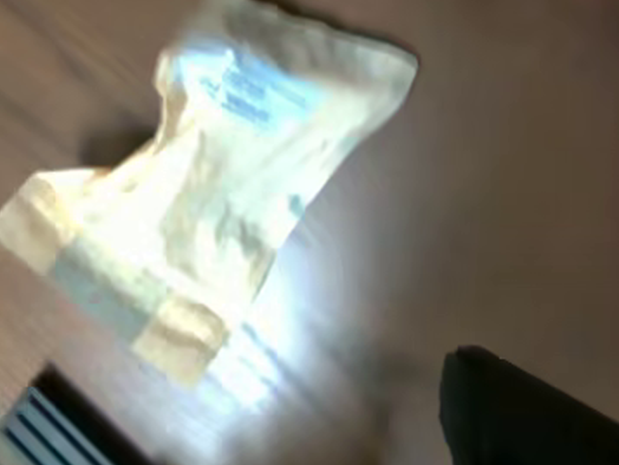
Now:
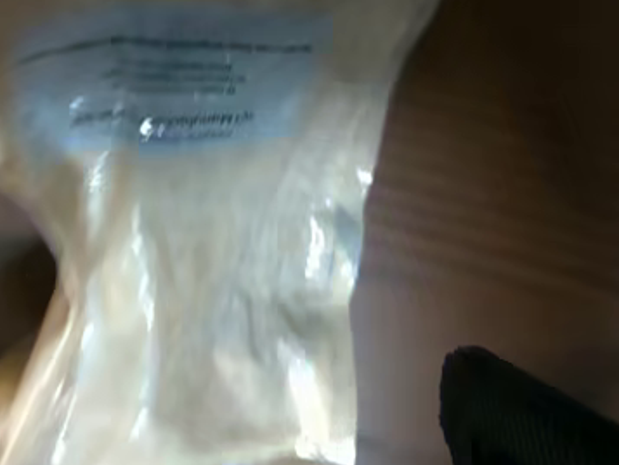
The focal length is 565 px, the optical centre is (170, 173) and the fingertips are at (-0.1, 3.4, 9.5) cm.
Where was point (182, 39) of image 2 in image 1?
[254, 71]
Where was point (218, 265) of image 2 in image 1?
[223, 179]
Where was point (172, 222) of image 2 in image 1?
[211, 143]
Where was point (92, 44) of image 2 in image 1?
[221, 52]
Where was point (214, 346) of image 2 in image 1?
[201, 217]
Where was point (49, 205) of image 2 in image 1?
[167, 104]
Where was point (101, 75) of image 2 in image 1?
[217, 68]
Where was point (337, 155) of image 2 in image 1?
[307, 167]
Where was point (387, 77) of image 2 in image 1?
[346, 144]
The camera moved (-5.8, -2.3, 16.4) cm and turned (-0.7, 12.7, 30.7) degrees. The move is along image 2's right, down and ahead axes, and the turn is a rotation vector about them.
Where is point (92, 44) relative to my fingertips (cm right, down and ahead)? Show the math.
Same point in image 1: (221, 52)
Lens distortion: small
With the camera's turn undone = (221, 52) rotated by (0.7, -12.7, -30.7) degrees = (29, 67)
Parallax in x = 29 - 92 = -63 px
Pixels from centre = 29 - 170 = -141 px
Depth = (focal length · move right - pixels from centre · move ahead) / parallax = (565 · (-5.8) - (-141) · 16.4) / (-63) = (-3277 - (-2312.4)) / (-63) = -964.6 / (-63) = 15.3 cm
Right of the camera = (x - centre x) · depth / focal length = (92 - 170) · 15.3 / 565 = -2.1 cm
Down from the camera = (y - centre y) · depth / focal length = (44 - 173) · 15.3 / 565 = -3.5 cm
Offset = (right, down, depth) - fingertips = (-2.1, -3.5, 15.3) - (-0.1, 3.4, 9.5) = (-2.0, -6.9, 5.8) cm
Is that point where the fingertips would close? no
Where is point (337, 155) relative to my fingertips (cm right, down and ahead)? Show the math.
Same point in image 1: (307, 167)
Lens distortion: small
With the camera's turn undone = (307, 167) rotated by (0.7, -12.7, -30.7) degrees = (162, 126)
Parallax in x = 162 - 337 = -175 px
Pixels from centre = 162 - 170 = -8 px
Depth = (focal length · move right - pixels from centre · move ahead) / parallax = (565 · (-5.8) - (-8) · 16.4) / (-175) = (-3277 - (-131.2)) / (-175) = -3145.8 / (-175) = 18.0 cm
Right of the camera = (x - centre x) · depth / focal length = (337 - 170) · 18.0 / 565 = 5.3 cm
Down from the camera = (y - centre y) · depth / focal length = (155 - 173) · 18.0 / 565 = -0.6 cm
Offset = (right, down, depth) - fingertips = (5.3, -0.6, 18.0) - (-0.1, 3.4, 9.5) = (5.4, -4.0, 8.5) cm
Is that point where the fingertips would close? no
